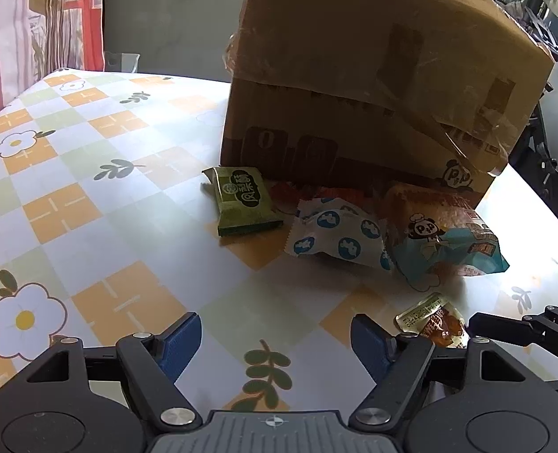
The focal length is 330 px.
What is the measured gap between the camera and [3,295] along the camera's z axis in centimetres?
15.7

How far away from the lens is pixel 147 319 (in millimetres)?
178

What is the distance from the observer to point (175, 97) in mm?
407

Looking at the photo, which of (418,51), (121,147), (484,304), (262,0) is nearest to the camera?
(262,0)

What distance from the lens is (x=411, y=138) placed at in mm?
273

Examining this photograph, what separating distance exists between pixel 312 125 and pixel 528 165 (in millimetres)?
1519

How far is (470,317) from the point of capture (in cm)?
21.7

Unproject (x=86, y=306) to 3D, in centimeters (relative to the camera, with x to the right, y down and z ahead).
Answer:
(-11.6, 4.7, 17.2)

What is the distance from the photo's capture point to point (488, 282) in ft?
0.891

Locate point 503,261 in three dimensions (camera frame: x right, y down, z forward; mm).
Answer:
(198, 29, 243)

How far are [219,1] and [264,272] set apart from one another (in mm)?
1363

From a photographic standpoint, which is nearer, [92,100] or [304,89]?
[304,89]

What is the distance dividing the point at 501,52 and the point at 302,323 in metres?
0.276

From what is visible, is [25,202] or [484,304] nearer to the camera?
[25,202]

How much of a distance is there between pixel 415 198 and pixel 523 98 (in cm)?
16.0

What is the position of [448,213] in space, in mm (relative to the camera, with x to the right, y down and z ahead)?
(146, -13, 261)

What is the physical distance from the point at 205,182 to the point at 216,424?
0.244m

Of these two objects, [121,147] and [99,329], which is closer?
[99,329]

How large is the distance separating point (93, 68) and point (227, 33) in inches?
31.84

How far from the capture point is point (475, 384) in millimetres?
62

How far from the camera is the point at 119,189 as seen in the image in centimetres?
25.3

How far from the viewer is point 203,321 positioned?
0.612 feet

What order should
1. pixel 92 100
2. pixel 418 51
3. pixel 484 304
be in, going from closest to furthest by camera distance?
pixel 418 51 < pixel 484 304 < pixel 92 100
